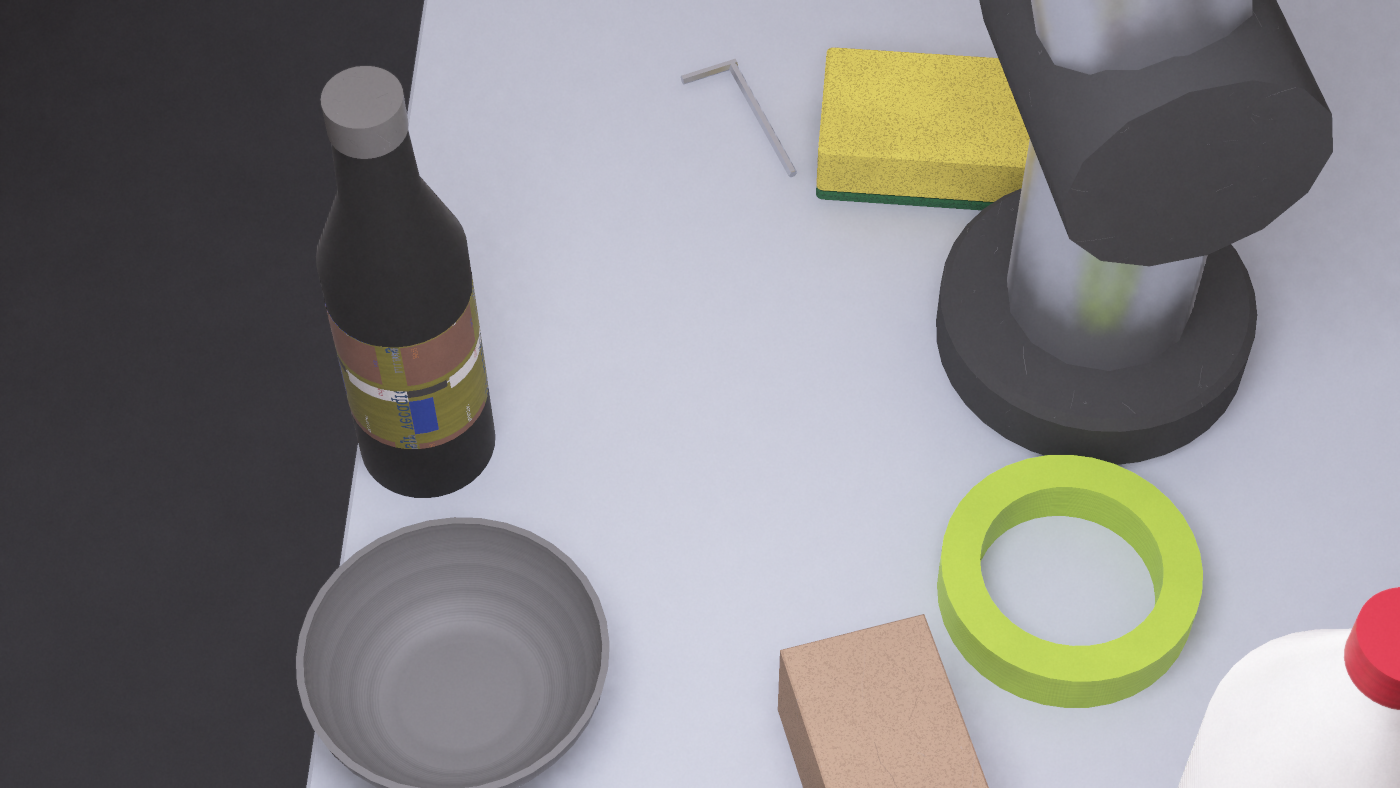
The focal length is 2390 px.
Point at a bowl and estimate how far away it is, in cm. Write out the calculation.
Pixel: (453, 656)
Opposite edges: (297, 652), (608, 652)
Span in pixels = 608 - 297 = 311 px
True span ~ 12.4 cm
Depth = focal length * true span / span in pixels = 2390 * 12.4 / 311 = 95.3 cm
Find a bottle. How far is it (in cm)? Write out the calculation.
Pixel: (400, 299)
Opposite edges: (323, 293), (470, 270)
Span in pixels = sqrt((470 - 323)**2 + (293 - 270)**2) = 149 px
True span ~ 5.8 cm
Depth = focal length * true span / span in pixels = 2390 * 5.8 / 149 = 93.0 cm
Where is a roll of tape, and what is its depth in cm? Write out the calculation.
Pixel: (1106, 507)
Opposite edges: (942, 545), (1194, 617)
Span in pixels = sqrt((1194 - 942)**2 + (617 - 545)**2) = 262 px
True span ~ 10.7 cm
Depth = focal length * true span / span in pixels = 2390 * 10.7 / 262 = 97.6 cm
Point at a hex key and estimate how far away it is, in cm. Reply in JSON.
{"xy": [752, 104], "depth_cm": 116.3}
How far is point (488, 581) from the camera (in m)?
1.004
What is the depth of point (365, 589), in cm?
99.1
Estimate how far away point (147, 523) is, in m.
1.869
